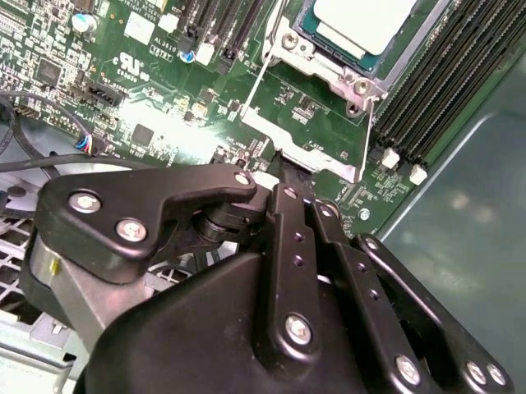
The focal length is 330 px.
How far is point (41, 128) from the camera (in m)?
0.20
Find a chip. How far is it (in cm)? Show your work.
Pixel: (48, 73)
Edges: (38, 69), (59, 76)
Apparent size = √((59 - 38)² + (76 - 69)²) = 22 px
Actual size ≈ 1.2 cm
Depth = focal length × actual size / apparent size = 330 × 1.2 / 22 = 18.0 cm
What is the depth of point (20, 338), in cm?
15.2
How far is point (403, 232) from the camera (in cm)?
20.1
